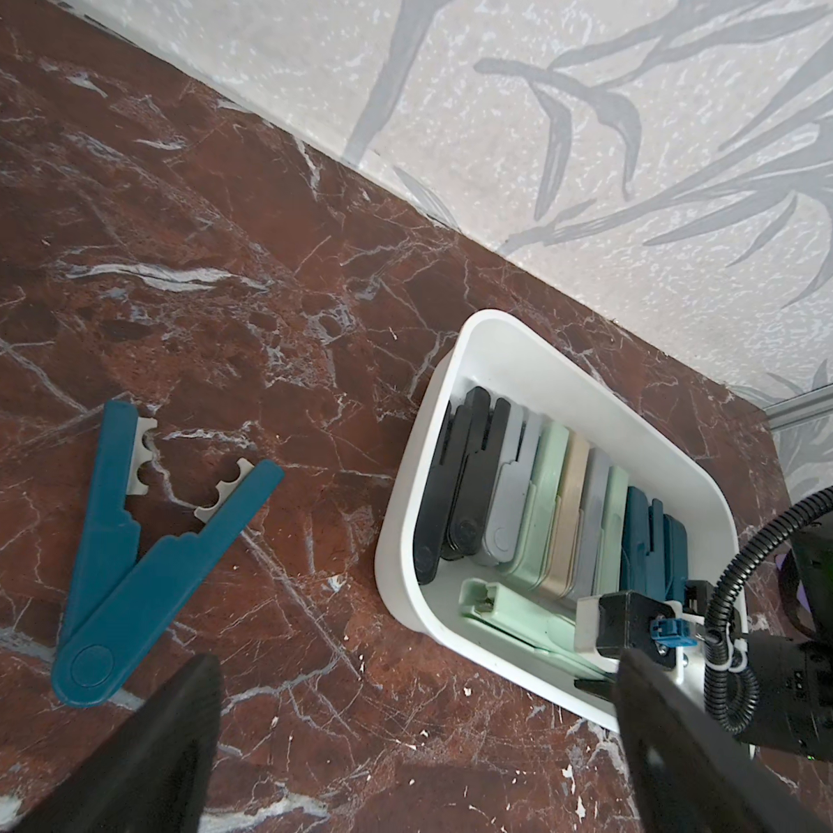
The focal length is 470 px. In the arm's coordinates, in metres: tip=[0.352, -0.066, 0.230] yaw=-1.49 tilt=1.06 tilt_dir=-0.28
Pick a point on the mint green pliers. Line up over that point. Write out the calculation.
Mint green pliers: pixel (518, 620)
Where the gripper would land: (207, 677)
Error right in the image ≈ 0.174 m
Error up in the image ≈ 0.030 m
Image right, in the arm's axes = (cos(yaw), sin(yaw)) = (cos(-1.49), sin(-1.49)) = (0.081, -0.997)
Image up, in the arm's axes = (-sin(yaw), cos(yaw)) = (0.997, 0.081)
Move = error right * image right + error up * image up = 0.174 * (0.081, -0.997) + 0.030 * (0.997, 0.081) = (0.044, -0.171) m
Target = tip + move = (0.352, -0.066) + (0.044, -0.171) = (0.396, -0.237) m
Length of the move = sqrt(0.044^2 + (-0.171)^2) = 0.177 m
Lined up before the move (within 0.02 m)? 0.177 >= 0.02, so no
